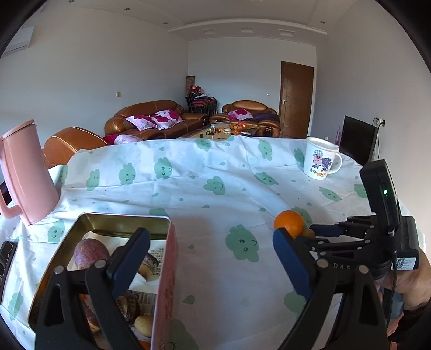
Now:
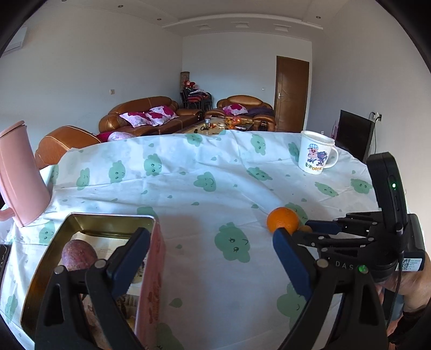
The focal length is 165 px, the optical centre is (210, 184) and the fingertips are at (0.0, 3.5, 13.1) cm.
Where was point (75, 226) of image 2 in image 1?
[87, 225]
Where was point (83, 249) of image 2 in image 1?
[96, 247]
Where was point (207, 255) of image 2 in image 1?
[218, 254]
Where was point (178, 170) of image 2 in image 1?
[188, 174]
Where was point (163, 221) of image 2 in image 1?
[175, 222]
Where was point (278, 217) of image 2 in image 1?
[285, 220]
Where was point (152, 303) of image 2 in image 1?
[167, 300]
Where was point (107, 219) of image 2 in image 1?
[119, 219]
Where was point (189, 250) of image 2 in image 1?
[201, 250]
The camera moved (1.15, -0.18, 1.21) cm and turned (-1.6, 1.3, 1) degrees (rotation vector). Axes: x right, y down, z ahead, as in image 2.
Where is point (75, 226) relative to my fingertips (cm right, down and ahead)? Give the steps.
Match in image 1: (87, 225)
Lens distortion: too large to triangulate
Depth ≈ 18.1 cm
Right of the camera ≈ -20.6 cm
Down from the camera ≈ 6.3 cm
Offset = (right, down, depth) − fingertips = (-20.6, 6.3, 18.1) − (0.0, 3.5, 13.1) = (-20.6, 2.8, 5.0) cm
Is that point where the fingertips would close? no
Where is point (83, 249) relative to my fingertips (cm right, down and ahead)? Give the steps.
Match in image 1: (96, 247)
Lens distortion: too large to triangulate
Depth ≈ 13.9 cm
Right of the camera ≈ -15.0 cm
Down from the camera ≈ 7.7 cm
Offset = (right, down, depth) − fingertips = (-15.0, 7.7, 13.9) − (0.0, 3.5, 13.1) = (-15.0, 4.2, 0.8) cm
Is that point where the fingertips would close? no
